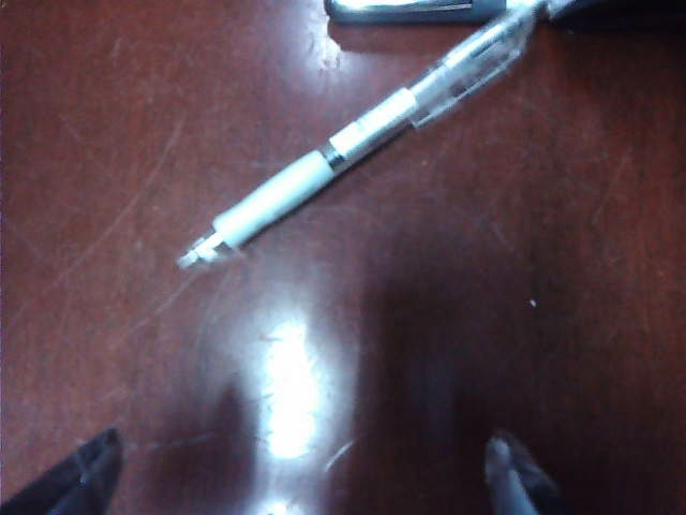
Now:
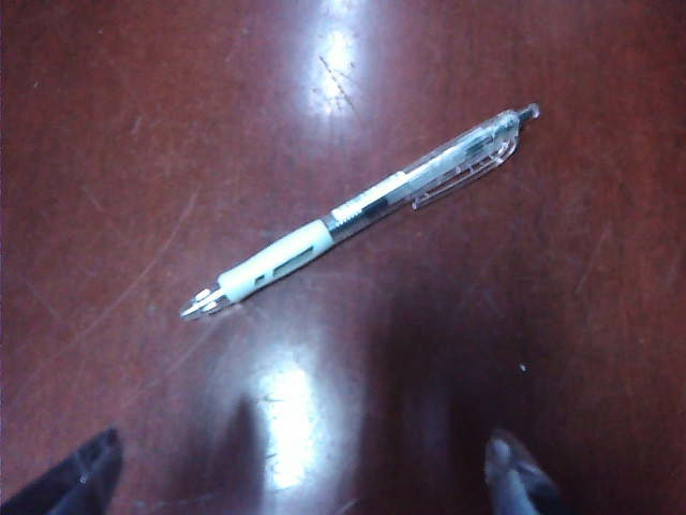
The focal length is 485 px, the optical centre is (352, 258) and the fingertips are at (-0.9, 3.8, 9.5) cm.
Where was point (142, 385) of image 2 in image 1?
[130, 325]
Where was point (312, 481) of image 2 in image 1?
[311, 420]
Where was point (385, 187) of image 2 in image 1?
[387, 108]
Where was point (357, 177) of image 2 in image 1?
[356, 101]
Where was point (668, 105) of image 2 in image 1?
out of view
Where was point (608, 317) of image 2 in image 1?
[625, 249]
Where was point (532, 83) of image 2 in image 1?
out of view
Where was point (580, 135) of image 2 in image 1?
[598, 52]
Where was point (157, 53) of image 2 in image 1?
out of view
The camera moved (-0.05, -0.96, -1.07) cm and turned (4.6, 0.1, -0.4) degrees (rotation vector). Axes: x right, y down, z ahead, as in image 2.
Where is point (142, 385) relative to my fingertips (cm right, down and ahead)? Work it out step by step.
Same point in image 1: (130, 325)
Lens distortion: small
Without the rotation = (130, 325) rotated by (-4.6, -0.1, 0.4) degrees = (125, 364)
Parallax in y = 364 - 385 = -21 px
Pixels from centre = 364 - 258 = 106 px
Depth = (focal length * move down - pixels from centre * move ahead) / parallax = (485 * (-0.96) - 106 * (-1.07)) / (-21) = (-465.6 - (-113.42)) / (-21) = -352.18 / (-21) = 16.8 cm
Right of the camera = (x - centre x) * depth / focal length = (142 - 352) * 16.8 / 485 = -7.3 cm
Down from the camera = (y - centre y) * depth / focal length = (385 - 258) * 16.8 / 485 = 4.4 cm
From the fingertips = (right, down, depth) - fingertips = (-7.3, 4.4, 16.8) - (-0.9, 3.8, 9.5) = (-6.4, 0.6, 7.3) cm
Between the fingers? no
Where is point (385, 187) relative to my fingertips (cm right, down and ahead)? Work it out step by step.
Same point in image 1: (387, 108)
Lens distortion: small
Without the rotation = (387, 108) rotated by (-4.6, -0.1, 0.4) degrees = (386, 150)
Parallax in y = 150 - 187 = -37 px
Pixels from centre = 150 - 258 = -108 px
Depth = (focal length * move down - pixels from centre * move ahead) / parallax = (485 * (-0.96) - (-108) * (-1.07)) / (-37) = (-465.6 - 115.56) / (-37) = -581.16 / (-37) = 15.7 cm
Right of the camera = (x - centre x) * depth / focal length = (385 - 352) * 15.7 / 485 = 1.1 cm
Down from the camera = (y - centre y) * depth / focal length = (187 - 258) * 15.7 / 485 = -2.3 cm
From the fingertips = (right, down, depth) - fingertips = (1.1, -2.3, 15.7) - (-0.9, 3.8, 9.5) = (2.0, -6.1, 6.2) cm
Between the fingers? no
